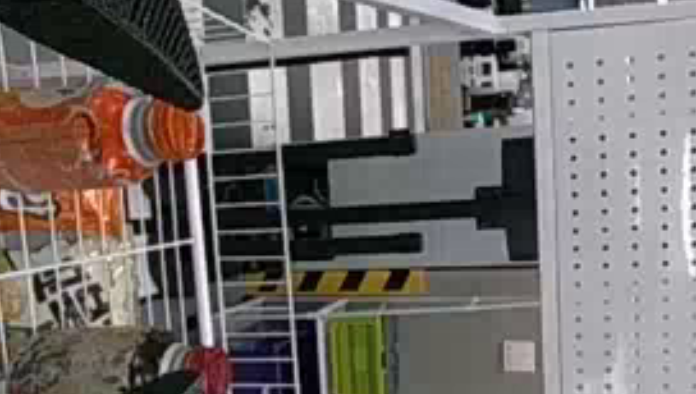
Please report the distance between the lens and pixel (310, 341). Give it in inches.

~80.4 in

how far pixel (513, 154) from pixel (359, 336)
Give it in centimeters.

~90.4 cm

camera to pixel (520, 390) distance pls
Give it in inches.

~81.2 in

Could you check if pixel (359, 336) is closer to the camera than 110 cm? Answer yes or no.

no

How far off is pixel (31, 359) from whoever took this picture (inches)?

~14.0 in

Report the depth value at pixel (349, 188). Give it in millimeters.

~2404 mm

